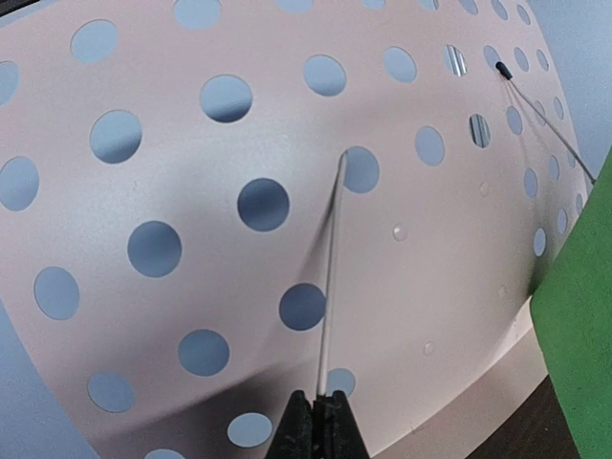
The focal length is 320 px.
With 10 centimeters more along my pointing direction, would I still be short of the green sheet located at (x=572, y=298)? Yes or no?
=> No
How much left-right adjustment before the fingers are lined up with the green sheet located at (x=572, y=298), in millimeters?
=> Right: 136 millimeters
